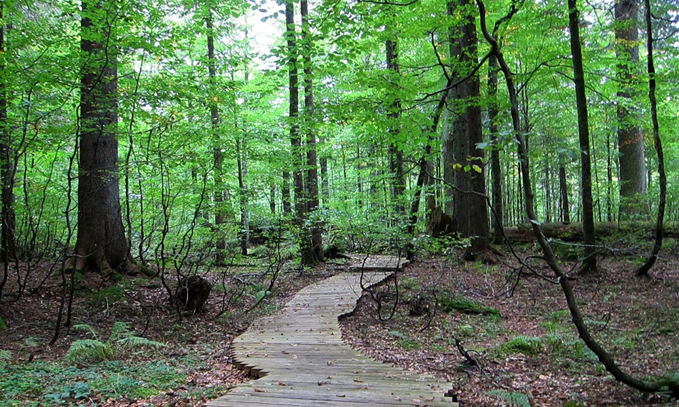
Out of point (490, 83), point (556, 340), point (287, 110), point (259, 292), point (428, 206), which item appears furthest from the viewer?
point (287, 110)

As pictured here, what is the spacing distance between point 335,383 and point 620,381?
2.63 metres

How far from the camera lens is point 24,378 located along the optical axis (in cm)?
436

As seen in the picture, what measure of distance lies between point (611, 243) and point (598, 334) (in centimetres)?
567

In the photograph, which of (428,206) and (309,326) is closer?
(309,326)

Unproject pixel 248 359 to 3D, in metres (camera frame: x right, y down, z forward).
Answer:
(-1.20, 2.05, 5.27)

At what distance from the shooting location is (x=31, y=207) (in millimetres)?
8172

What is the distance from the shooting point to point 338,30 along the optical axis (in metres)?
6.09

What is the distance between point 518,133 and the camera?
3.39 metres

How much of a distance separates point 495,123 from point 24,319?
309 inches

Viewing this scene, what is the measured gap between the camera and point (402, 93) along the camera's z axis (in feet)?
22.0

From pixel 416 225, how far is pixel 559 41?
6454 mm

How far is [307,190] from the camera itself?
14352 millimetres

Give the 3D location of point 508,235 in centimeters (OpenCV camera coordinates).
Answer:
(565, 108, 1334)

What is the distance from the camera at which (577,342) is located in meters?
5.45

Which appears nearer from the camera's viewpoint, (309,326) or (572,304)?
(572,304)

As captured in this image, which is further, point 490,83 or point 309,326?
point 490,83

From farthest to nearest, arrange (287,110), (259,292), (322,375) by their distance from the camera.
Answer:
(287,110)
(259,292)
(322,375)

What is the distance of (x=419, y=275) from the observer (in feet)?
36.3

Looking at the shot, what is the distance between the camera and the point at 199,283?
7.84 metres

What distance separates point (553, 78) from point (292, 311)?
8630mm

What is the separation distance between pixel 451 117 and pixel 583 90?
2725mm

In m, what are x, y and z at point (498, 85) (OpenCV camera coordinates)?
(7.05, -5.24, 17.70)
